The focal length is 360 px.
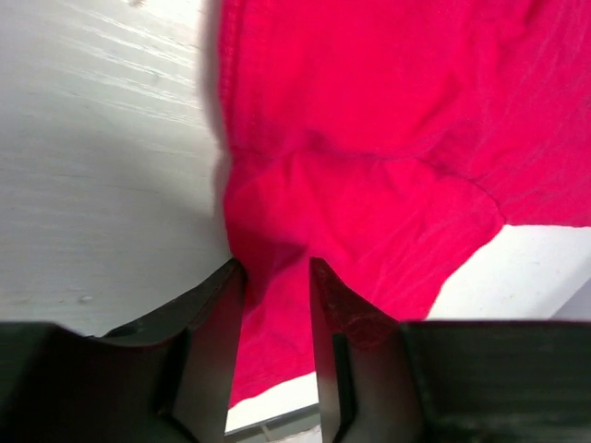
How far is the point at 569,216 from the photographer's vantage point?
31.0 centimetres

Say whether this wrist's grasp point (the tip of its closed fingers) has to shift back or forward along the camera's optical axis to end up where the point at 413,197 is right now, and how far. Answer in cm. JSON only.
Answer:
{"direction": "forward", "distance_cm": 2.7}

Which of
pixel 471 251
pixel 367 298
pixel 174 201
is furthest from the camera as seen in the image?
pixel 471 251

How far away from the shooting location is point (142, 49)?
86 mm

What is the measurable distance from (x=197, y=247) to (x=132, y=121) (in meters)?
0.05

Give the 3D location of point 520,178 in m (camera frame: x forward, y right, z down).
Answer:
(0.217, 0.140, -0.028)

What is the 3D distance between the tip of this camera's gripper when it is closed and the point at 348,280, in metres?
0.06

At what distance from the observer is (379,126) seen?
0.13 m

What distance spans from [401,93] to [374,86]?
0.01 m

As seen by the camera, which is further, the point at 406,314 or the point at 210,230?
the point at 406,314

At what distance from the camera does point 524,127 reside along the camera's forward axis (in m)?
0.19

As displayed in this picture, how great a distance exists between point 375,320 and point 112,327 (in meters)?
0.10

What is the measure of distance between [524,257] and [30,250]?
1.273 feet

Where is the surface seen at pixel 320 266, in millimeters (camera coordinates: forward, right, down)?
(130, 12, 15)

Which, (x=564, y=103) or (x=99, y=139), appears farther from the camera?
(x=564, y=103)

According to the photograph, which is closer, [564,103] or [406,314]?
[564,103]

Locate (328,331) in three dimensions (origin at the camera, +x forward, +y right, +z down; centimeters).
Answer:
(8.6, 0.9, 2.5)

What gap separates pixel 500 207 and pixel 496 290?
0.550 ft

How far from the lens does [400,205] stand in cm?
17.5

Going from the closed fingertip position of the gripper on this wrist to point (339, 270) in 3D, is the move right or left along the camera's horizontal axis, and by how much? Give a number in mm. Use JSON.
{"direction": "right", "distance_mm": 31}

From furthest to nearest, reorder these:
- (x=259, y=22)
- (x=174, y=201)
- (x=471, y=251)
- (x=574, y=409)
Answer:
(x=471, y=251), (x=174, y=201), (x=259, y=22), (x=574, y=409)

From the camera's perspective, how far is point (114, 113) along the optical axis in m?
0.09

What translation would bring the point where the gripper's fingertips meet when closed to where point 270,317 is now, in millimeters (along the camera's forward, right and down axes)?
(29, -4, 28)

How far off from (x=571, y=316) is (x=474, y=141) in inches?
28.50

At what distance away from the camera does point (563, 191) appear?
268 mm

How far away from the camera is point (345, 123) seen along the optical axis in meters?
0.12

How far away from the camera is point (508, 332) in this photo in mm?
34
